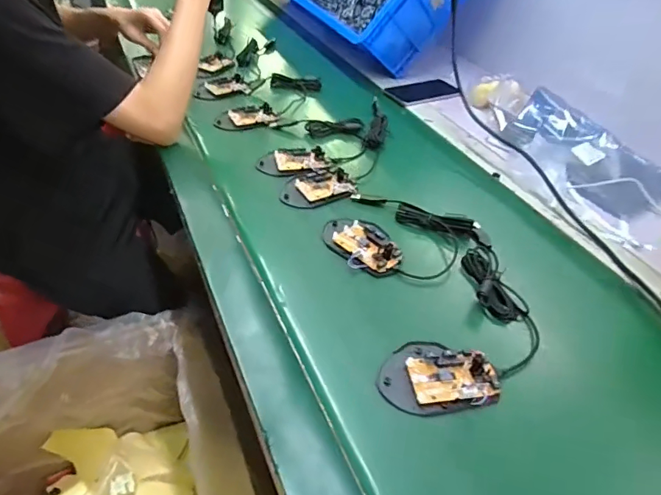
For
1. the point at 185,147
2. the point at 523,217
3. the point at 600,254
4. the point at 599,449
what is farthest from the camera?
the point at 185,147

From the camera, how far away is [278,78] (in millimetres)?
886

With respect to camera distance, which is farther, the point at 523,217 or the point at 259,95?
the point at 259,95

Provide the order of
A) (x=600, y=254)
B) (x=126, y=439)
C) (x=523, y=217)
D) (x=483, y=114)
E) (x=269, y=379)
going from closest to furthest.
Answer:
(x=269, y=379)
(x=600, y=254)
(x=523, y=217)
(x=126, y=439)
(x=483, y=114)

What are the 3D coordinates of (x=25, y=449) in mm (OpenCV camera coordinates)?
(-481, 319, 723)

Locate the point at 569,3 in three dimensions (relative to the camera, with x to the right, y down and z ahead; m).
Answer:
(0.481, -0.490, 0.917)

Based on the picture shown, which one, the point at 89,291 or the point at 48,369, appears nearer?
the point at 48,369

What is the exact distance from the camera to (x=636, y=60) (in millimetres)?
874

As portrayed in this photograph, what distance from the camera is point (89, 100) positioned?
0.670 meters

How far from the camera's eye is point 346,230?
0.557 m

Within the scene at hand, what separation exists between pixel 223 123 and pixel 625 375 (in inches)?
25.70

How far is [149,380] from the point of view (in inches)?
28.14

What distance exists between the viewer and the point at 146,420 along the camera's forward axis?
2.750 ft

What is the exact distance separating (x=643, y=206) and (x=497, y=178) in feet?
0.662

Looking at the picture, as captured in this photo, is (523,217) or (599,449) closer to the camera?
(599,449)

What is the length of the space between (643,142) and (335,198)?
26.38 inches

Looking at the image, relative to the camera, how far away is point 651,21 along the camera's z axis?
843 millimetres

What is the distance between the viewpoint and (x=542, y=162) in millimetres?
652

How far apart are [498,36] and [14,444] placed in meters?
1.187

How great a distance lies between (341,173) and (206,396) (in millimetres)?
368

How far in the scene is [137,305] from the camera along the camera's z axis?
2.735 feet

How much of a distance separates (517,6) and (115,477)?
116.7cm

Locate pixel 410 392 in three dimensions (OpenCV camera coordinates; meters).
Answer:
(0.070, 0.128, 0.402)
